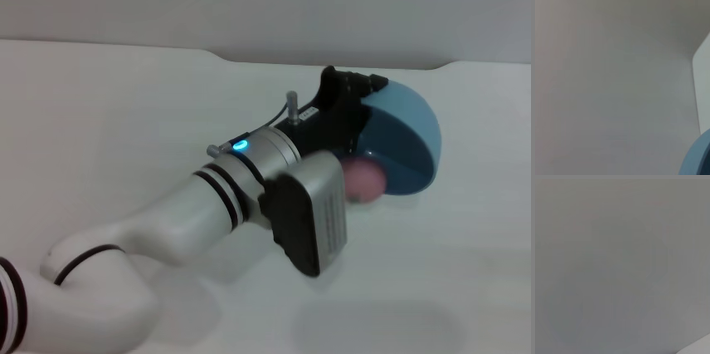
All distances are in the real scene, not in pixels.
direct distance the spot at x=637, y=42–the spot at x=683, y=147: 32.6 cm
the spot at x=683, y=147 camera range: 51.0 cm
shallower of the spot at x=637, y=42 and the spot at x=569, y=72: The spot at x=569, y=72
nearer to lens (the spot at x=700, y=31 / the spot at x=630, y=71): The spot at x=630, y=71
distance camera to the spot at x=708, y=29: 75.3 cm
camera-to-spot at x=683, y=46 distance: 69.1 cm
the spot at x=700, y=31 → the spot at x=683, y=46 length: 10.5 cm
